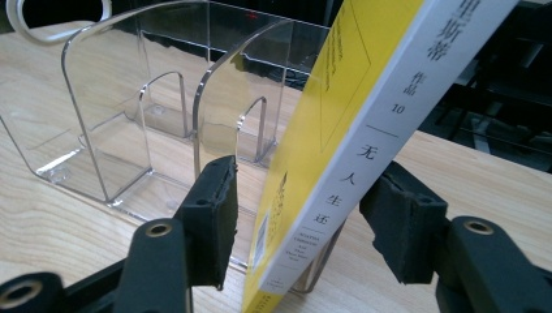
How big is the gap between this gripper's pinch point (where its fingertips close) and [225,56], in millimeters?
76

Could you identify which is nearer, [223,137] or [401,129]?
[401,129]

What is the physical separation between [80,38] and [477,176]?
1.206 feet

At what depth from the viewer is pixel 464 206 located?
0.867 ft

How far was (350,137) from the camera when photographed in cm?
7.7

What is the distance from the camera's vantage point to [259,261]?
0.488ft

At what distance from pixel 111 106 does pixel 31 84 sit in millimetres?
248

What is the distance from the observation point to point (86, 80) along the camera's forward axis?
0.164m

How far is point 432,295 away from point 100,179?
0.798 feet

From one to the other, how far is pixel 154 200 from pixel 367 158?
202 millimetres

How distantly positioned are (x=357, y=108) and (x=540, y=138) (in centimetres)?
209.6

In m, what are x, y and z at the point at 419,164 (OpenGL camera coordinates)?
(0.157, -0.009, -0.307)

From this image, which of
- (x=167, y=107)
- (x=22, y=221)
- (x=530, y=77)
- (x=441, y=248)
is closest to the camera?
(x=441, y=248)

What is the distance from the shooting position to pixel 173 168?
0.258 metres

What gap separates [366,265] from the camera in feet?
0.671

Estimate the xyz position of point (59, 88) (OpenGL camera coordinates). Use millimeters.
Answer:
(-263, 83, -342)

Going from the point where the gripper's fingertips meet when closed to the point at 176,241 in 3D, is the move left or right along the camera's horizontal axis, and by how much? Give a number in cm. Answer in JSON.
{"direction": "left", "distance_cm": 3.0}

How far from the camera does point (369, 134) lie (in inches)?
2.93

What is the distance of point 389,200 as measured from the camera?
7.9 centimetres

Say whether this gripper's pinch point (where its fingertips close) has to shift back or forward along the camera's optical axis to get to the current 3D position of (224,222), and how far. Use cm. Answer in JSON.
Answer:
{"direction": "back", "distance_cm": 3.5}

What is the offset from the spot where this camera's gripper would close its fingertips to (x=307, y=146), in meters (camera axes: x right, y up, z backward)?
(0.006, 0.011, -0.014)

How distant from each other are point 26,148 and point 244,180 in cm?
20.1

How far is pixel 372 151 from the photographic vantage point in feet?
0.227

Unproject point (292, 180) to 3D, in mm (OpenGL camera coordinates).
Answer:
(8, -12, -135)

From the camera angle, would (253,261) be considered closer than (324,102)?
No

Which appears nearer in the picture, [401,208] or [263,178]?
[401,208]

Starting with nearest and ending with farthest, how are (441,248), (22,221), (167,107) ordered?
(441,248), (22,221), (167,107)
